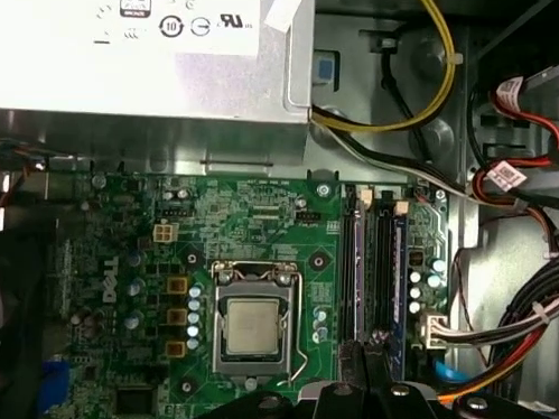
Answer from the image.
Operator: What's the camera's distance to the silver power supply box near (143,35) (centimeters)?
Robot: 12.6 centimeters
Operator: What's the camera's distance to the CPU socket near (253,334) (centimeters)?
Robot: 25.8 centimeters
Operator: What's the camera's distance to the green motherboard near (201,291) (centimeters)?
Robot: 26.1 centimeters
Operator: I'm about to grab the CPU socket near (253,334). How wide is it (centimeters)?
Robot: 4.6 centimeters
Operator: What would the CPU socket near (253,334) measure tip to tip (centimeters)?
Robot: 6.6 centimeters
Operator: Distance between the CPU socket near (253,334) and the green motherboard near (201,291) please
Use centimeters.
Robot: 4.0 centimeters
